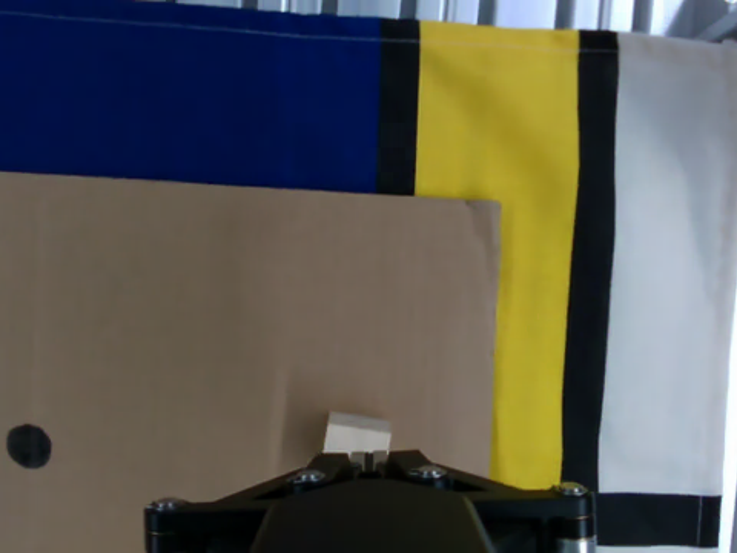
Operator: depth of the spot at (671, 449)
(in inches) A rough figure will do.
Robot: 14 inches, roughly.
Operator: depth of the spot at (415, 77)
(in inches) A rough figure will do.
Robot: 14 inches, roughly.
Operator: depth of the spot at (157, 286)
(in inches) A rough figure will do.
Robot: 14 inches, roughly.
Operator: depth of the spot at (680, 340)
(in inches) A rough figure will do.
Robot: 14 inches, roughly.
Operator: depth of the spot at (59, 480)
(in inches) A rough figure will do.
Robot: 14 inches, roughly.
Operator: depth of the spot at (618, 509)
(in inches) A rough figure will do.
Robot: 14 inches, roughly.
